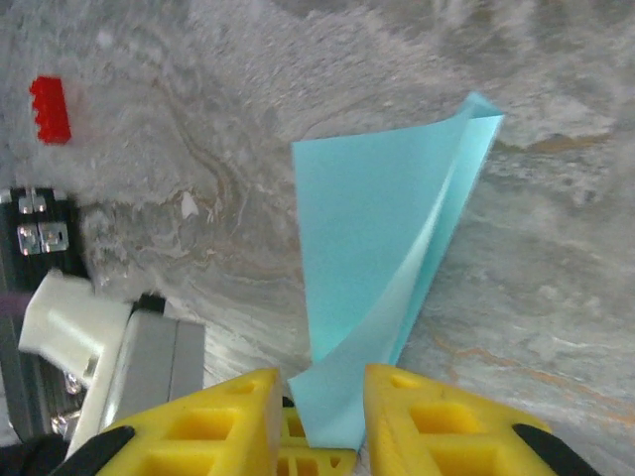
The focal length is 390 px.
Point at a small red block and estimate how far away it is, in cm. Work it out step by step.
Pixel: (50, 104)
Edge pixels: (44, 76), (55, 143)
Size in the image = √((55 − 44)² + (143 − 76)²) = 68 px
True size ≈ 6.7 cm
Depth = focal length × true size / size in the image = 390 × 6.7 / 68 = 38.4 cm
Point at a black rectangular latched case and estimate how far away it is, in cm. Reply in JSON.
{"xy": [41, 237], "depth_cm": 38.2}
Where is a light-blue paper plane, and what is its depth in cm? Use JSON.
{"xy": [382, 195], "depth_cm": 15.5}
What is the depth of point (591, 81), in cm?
10.5
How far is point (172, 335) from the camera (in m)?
0.120
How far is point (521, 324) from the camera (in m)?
0.125
